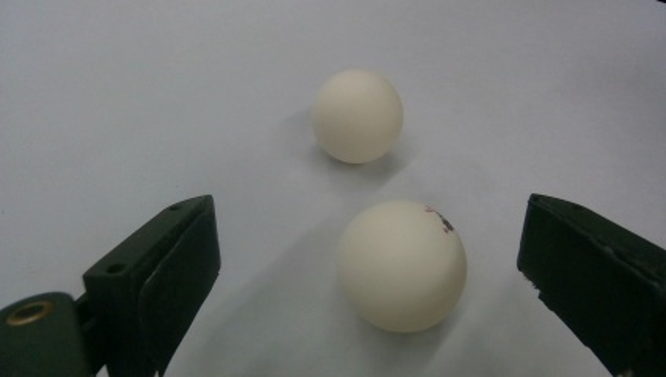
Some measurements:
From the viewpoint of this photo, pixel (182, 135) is 0.158 metres away.
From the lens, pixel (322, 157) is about 0.156 metres away.
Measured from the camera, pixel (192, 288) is 0.076 metres away.
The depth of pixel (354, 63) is 0.206 metres.
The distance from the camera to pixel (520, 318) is 0.118 metres.
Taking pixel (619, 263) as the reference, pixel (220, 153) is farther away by 0.090 metres.
